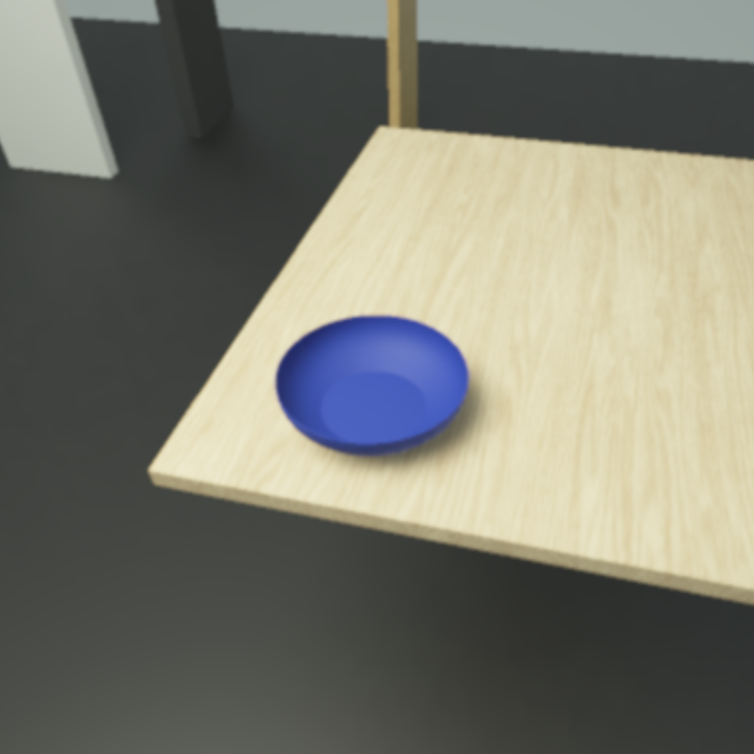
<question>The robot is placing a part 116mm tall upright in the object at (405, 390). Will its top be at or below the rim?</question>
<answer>no</answer>
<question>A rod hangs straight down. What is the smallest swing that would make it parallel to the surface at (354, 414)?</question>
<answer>90°</answer>
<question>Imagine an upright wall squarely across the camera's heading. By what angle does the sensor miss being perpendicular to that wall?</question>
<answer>48°</answer>
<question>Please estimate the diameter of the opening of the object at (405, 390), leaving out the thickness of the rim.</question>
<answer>242mm</answer>
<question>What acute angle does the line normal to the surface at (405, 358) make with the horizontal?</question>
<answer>59°</answer>
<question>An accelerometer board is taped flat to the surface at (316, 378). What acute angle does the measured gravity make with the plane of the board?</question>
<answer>60°</answer>
